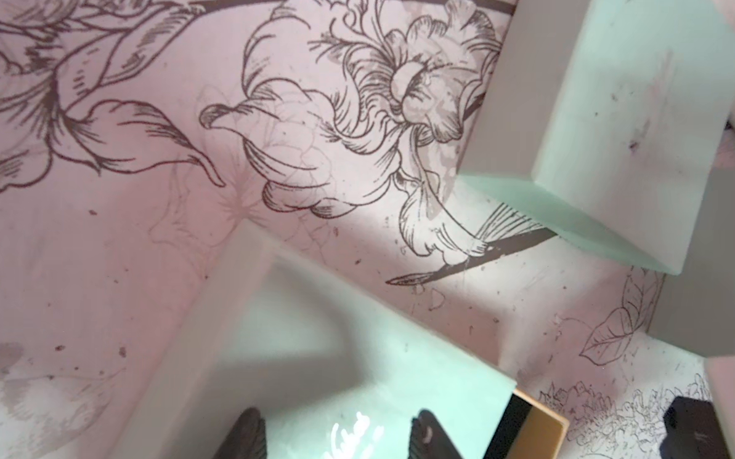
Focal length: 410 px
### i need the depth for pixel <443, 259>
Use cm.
16 centimetres

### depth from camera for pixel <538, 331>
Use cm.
19 centimetres

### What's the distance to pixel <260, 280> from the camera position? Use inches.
4 inches

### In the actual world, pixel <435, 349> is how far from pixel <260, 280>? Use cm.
5 centimetres

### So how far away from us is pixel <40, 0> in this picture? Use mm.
91 millimetres

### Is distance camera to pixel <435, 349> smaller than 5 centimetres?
no

